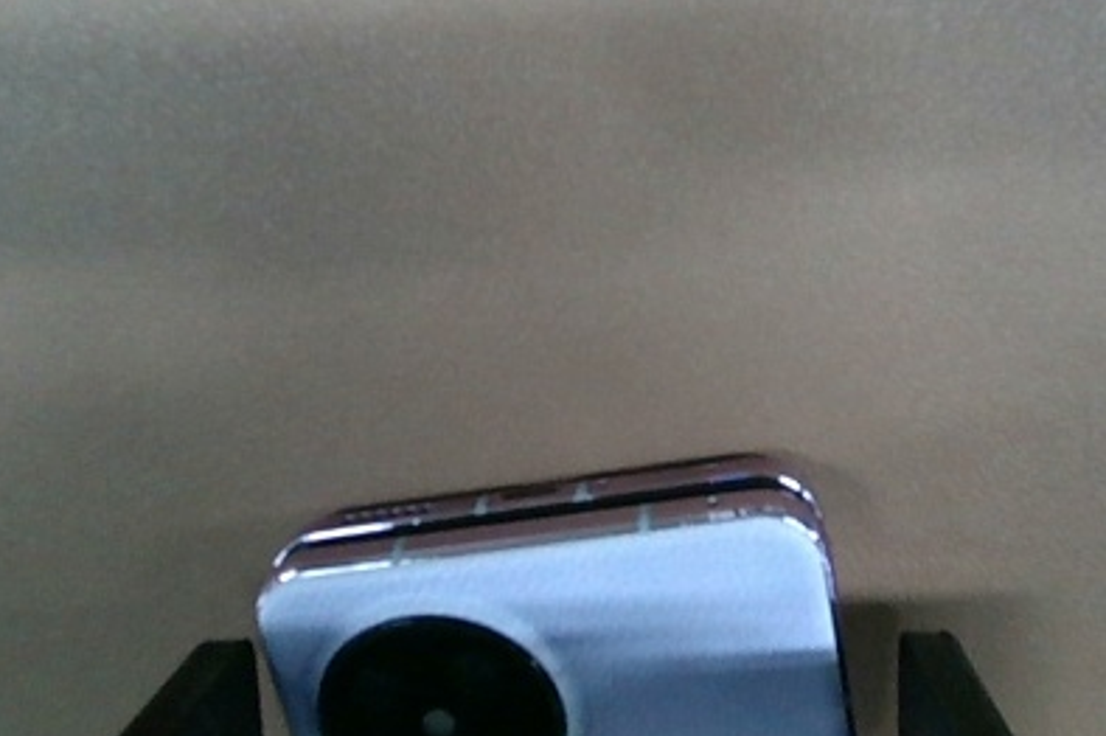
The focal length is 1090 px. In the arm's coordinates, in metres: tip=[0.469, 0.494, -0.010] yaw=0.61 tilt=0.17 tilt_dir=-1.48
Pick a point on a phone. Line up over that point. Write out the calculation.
Phone: pixel (568, 706)
Where the gripper would land: (581, 655)
Error right in the image: about 0.002 m
Error up in the image: about 0.010 m (as if seen from straight overhead; perspective puts the point's pixel below the landing spot)
Image right, in the arm's axes = (cos(yaw), sin(yaw)) = (cos(0.61), sin(0.61)) = (0.820, 0.573)
Image up, in the arm's axes = (-sin(yaw), cos(yaw)) = (-0.573, 0.820)
Move = error right * image right + error up * image up = 0.002 * (0.820, 0.573) + 0.010 * (-0.573, 0.820) = (-0.004, 0.009) m
Target = tip + move = (0.469, 0.494) + (-0.004, 0.009) = (0.465, 0.503) m
Distance to move = sqrt((-0.004)^2 + 0.009^2) = 0.010 m
Lined up to begin with (within 0.02 m)? 0.010 < 0.02, so yes
